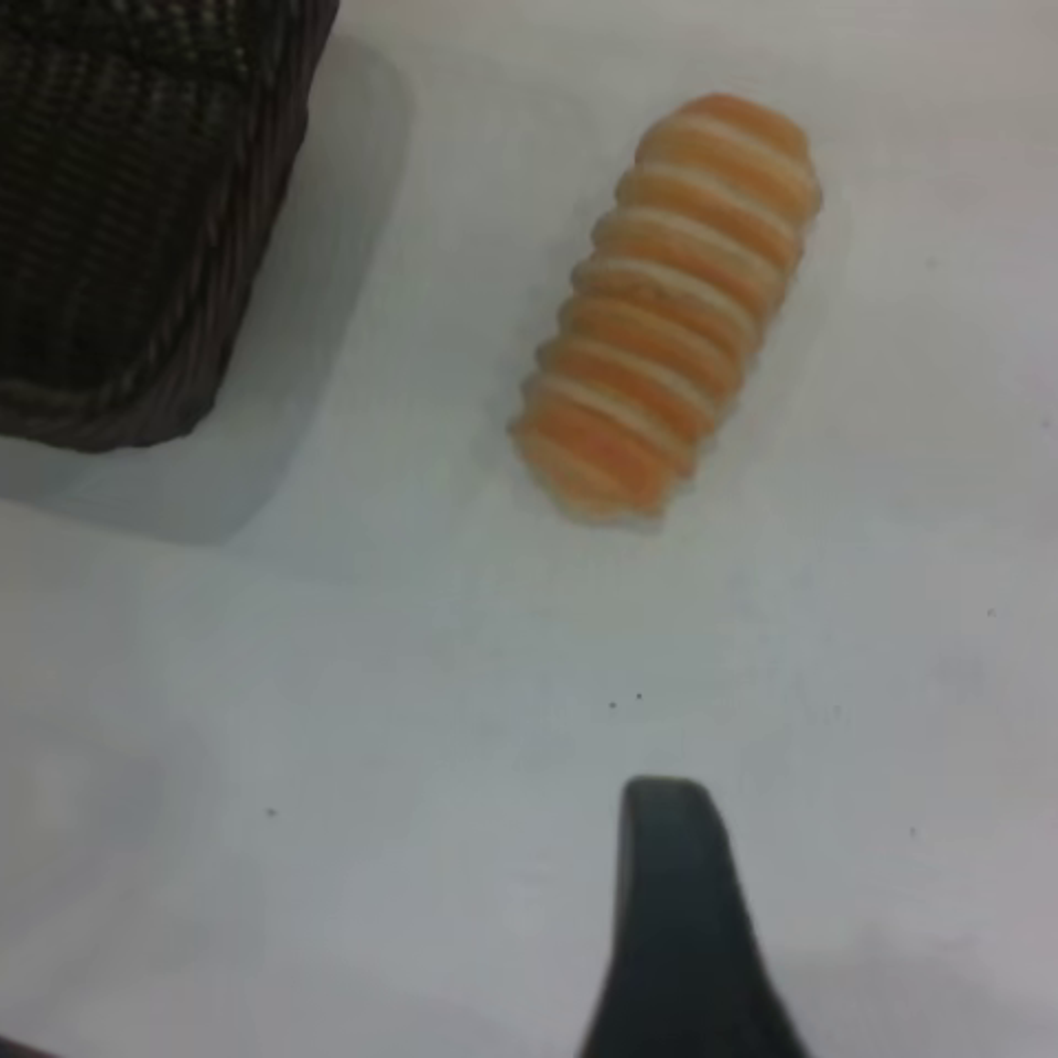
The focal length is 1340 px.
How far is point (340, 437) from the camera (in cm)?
46.0
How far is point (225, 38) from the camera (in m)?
0.48
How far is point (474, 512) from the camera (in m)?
0.45
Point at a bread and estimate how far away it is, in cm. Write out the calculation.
Pixel: (673, 300)
Edge pixels: (578, 265), (756, 352)
Apparent span = sqrt((756 - 578)^2 + (352 - 265)^2) = 198 px
Physical span: about 6.3 cm
Distance = focal length * physical span / apparent span = 1340 * 6.3 / 198 = 42.6 cm
